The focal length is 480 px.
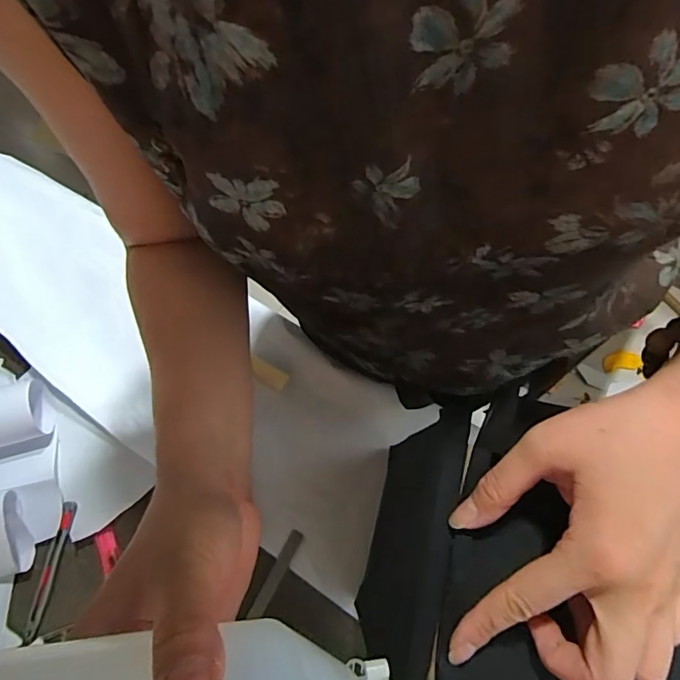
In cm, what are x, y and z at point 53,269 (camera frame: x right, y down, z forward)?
(-43.7, -10.8, 73.8)

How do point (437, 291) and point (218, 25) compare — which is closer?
point (218, 25)

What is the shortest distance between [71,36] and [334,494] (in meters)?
0.498

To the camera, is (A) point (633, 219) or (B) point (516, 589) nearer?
(A) point (633, 219)

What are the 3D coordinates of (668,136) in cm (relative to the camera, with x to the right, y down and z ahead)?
(11.1, -6.9, 16.3)

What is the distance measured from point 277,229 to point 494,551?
0.207 metres

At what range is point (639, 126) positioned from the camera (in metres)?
0.162

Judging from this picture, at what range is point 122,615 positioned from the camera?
0.189 m

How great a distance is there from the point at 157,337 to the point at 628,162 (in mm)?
271

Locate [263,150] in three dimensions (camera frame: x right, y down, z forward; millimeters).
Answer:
(-32, -78, 200)

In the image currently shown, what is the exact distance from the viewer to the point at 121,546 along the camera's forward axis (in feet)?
1.829

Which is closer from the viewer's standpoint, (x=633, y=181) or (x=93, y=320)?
(x=633, y=181)

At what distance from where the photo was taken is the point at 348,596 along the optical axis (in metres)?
0.538

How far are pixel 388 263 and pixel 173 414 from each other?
149mm

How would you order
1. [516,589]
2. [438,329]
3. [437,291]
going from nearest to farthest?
[516,589] < [437,291] < [438,329]

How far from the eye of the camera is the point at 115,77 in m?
0.201

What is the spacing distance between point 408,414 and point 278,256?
0.410 meters

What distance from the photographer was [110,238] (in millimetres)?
854

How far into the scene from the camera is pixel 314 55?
0.163 meters

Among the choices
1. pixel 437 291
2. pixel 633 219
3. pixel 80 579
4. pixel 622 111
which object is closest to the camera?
pixel 622 111

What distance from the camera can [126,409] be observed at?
23.76 inches

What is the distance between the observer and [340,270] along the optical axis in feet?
0.813

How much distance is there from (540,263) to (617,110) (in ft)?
0.255
